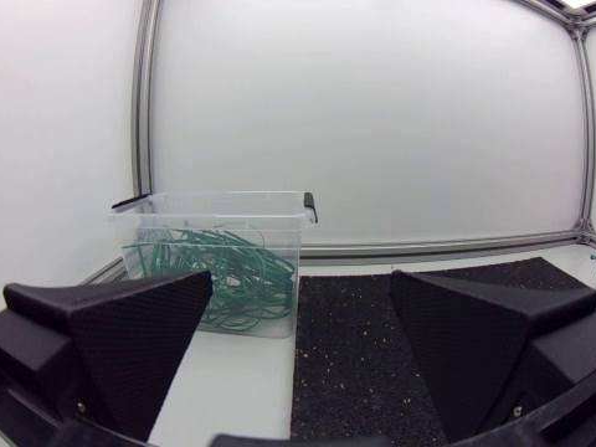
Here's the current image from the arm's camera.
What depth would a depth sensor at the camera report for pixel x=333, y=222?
~63.8 cm
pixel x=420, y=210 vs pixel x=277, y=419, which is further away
Pixel x=420, y=210
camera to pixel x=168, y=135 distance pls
~59.9 cm
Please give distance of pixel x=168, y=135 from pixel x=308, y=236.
~41.3 cm
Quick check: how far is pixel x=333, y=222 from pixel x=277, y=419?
~46.6 cm
